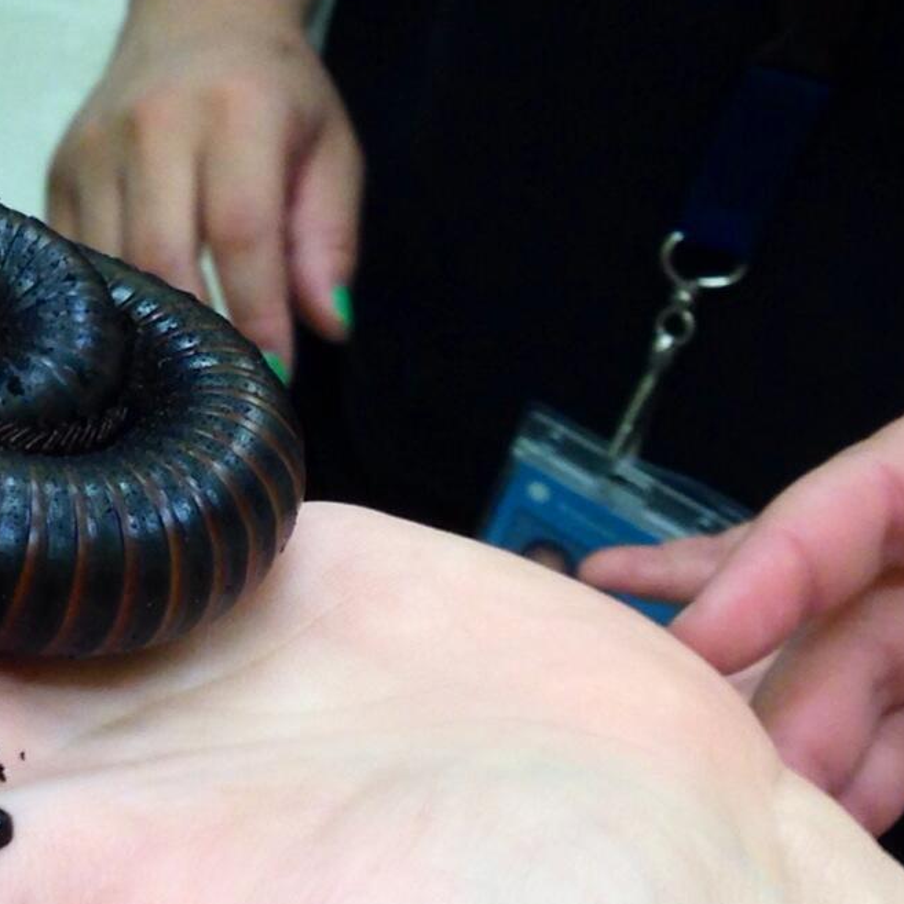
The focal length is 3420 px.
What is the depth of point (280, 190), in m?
0.897
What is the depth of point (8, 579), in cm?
71.2
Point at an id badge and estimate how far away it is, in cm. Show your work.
Pixel: (592, 501)
Opposite edges: (497, 485), (745, 520)
Size in the image = √((745 - 497)² + (520 - 485)²) = 250 px
Physical size ≈ 6.3 cm
Distance = focal length × physical size / size in the image = 3420 × 6.3 / 250 = 86.2 cm
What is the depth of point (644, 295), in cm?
83.8
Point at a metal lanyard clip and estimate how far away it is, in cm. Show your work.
Pixel: (668, 337)
Opposite edges: (617, 461), (679, 234)
Size in the image = √((679 - 617)² + (461 - 234)²) = 235 px
Physical size ≈ 5.8 cm
Distance = focal length × physical size / size in the image = 3420 × 5.8 / 235 = 84.4 cm
